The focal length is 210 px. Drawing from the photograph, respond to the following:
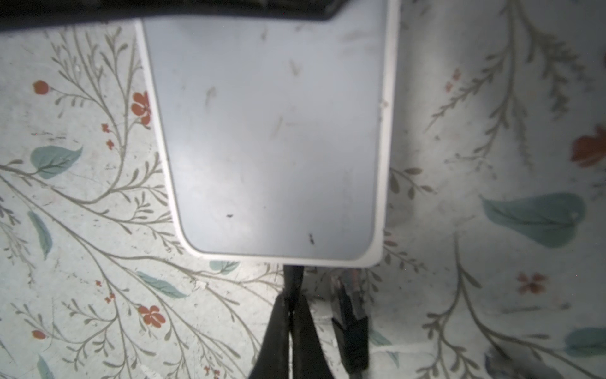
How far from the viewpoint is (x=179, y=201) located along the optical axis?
7.1 centimetres

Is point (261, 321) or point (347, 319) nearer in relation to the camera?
point (347, 319)

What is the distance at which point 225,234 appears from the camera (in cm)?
7.1

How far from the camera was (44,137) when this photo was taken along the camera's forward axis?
99 millimetres

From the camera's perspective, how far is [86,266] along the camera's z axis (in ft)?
0.381

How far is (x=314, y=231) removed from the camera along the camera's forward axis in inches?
2.60

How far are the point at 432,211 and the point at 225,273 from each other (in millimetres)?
94

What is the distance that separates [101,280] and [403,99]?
6.63 inches

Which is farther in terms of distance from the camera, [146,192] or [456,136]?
[146,192]

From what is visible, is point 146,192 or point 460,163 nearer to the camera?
point 460,163

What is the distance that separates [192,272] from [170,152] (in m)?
0.065

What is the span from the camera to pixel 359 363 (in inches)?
3.51

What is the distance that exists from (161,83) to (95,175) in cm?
6.8

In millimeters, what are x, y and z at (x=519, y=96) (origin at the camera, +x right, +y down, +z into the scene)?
(73, -26, 68)

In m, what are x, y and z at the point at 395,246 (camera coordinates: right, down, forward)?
(0.043, 0.024, 0.087)

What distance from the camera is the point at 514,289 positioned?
0.277 ft

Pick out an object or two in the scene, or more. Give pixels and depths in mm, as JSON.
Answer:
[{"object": "plug", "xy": [293, 277], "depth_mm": 82}]

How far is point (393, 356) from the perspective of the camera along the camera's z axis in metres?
0.101
